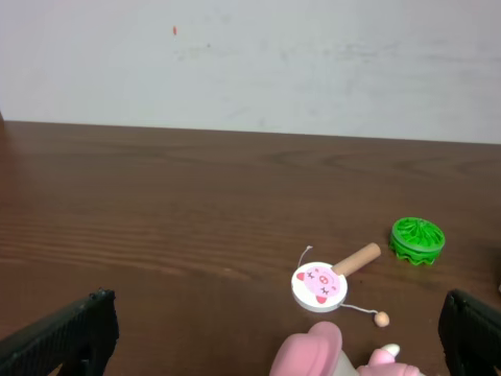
<question>Cropping slivers off the image's upper edge, which object is lost sooner, the wooden handle or the pink toy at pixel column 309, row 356?</question>
<answer>The wooden handle.</answer>
<question>To stretch a string straight from the camera to one object, which needs the longer string, the pink toy or the wooden handle?</question>
<answer>The wooden handle.</answer>
<question>Calling sorted(objects, key=lambda o: o.y) on pixel coordinates with y pointing down, which is last, the wooden handle or the pink toy?</question>
<answer>The pink toy.</answer>
<question>If something struck the wooden handle on its left as seen in the photo, would the wooden handle move toward the edge or the middle of the frame?</question>
<answer>The edge.</answer>
<question>Turn this picture through a full turn: is the wooden handle then on the right or left of it?</question>
<answer>Right.</answer>
